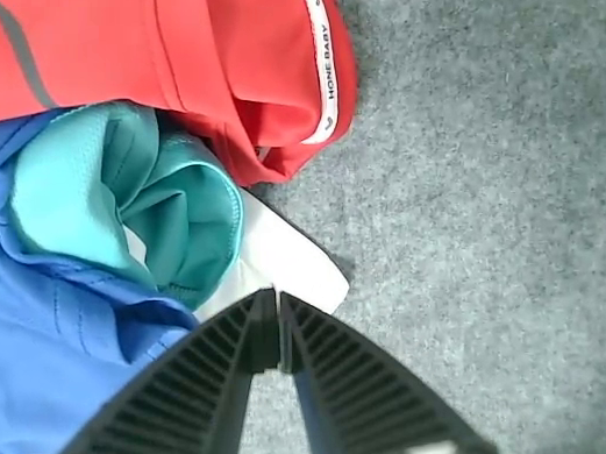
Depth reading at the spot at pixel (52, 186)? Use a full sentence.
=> Along the camera's viewing axis, the spot at pixel (52, 186) is 0.154 meters out.
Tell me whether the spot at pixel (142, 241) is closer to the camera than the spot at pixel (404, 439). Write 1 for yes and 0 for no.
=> 0
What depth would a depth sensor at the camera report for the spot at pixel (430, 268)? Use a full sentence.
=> From where the picture was taken, the spot at pixel (430, 268) is about 0.247 meters away.
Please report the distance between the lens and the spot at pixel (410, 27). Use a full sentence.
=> In this image, the depth of the spot at pixel (410, 27) is roughly 0.229 meters.
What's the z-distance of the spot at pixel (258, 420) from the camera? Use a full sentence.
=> The distance from the camera to the spot at pixel (258, 420) comes out to 0.276 meters.
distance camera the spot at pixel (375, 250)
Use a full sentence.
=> From the lens, the spot at pixel (375, 250) is about 0.250 meters away.
